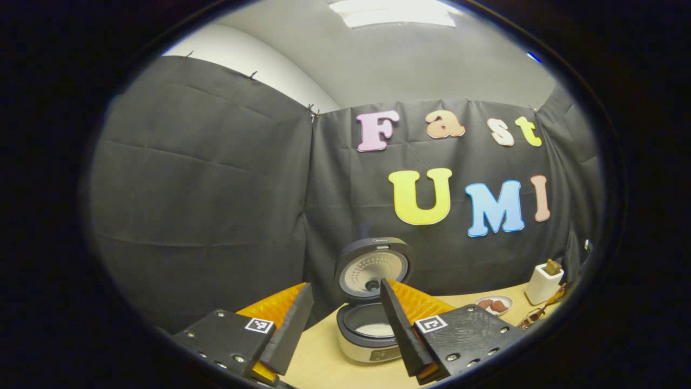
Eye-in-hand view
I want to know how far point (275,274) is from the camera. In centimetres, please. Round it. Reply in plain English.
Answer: Maybe 78 centimeters.
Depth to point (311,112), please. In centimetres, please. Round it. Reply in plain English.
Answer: Its depth is about 134 centimeters.
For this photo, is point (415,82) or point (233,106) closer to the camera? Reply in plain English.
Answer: Point (233,106) is closer.
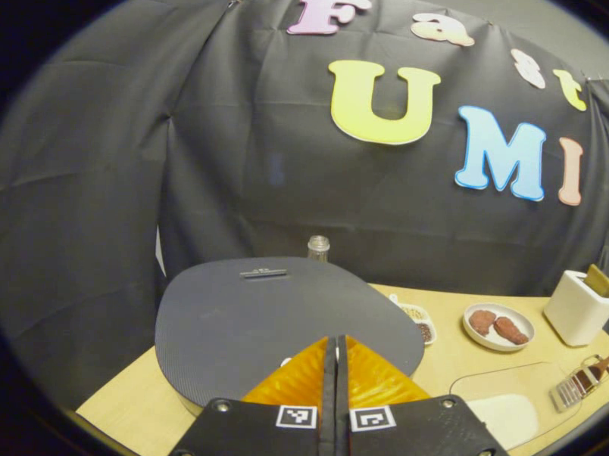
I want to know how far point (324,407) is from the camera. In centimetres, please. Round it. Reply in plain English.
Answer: Maybe 7 centimeters.
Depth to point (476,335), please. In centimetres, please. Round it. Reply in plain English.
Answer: Its depth is about 37 centimeters.
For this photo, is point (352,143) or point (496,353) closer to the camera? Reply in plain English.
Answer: Point (496,353) is closer.
